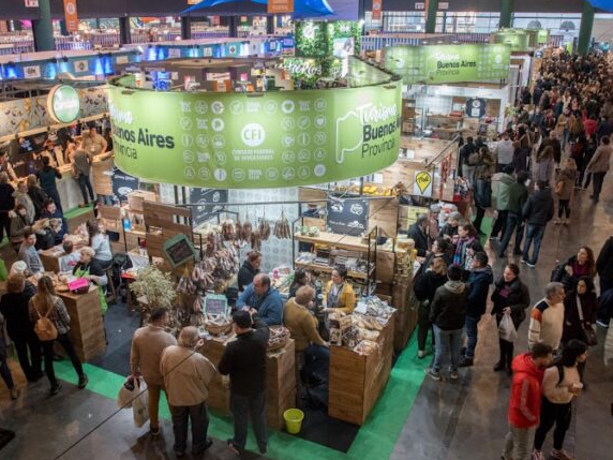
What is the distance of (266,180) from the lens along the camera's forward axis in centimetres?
477

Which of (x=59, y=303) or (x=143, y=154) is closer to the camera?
(x=143, y=154)

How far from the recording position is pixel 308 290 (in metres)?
5.98

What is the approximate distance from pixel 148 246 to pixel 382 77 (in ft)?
11.6

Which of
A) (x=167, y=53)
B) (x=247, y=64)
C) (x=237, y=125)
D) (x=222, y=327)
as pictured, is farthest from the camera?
(x=167, y=53)

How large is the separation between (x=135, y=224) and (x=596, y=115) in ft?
42.7

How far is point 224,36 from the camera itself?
36.2 metres

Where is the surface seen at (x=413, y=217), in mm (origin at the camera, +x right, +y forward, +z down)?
(1571, 8695, -190)

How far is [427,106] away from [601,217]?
6.10m

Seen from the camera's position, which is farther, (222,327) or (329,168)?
(222,327)

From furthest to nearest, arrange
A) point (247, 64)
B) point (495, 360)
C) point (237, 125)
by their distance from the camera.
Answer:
point (247, 64)
point (495, 360)
point (237, 125)

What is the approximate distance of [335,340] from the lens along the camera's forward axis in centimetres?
583

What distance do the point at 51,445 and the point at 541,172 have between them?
970cm

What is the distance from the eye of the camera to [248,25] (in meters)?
39.4

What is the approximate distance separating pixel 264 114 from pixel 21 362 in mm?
4200

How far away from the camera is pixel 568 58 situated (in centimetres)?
3388

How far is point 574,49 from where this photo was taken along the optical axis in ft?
124

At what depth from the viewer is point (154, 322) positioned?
5.36m

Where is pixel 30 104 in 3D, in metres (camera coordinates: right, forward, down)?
(-6.13, 12.81, -2.79)

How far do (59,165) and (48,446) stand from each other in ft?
30.0

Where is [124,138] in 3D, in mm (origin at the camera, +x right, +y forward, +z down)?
(-1594, 5084, -799)

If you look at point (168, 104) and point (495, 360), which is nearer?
point (168, 104)

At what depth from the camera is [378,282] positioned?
24.6ft
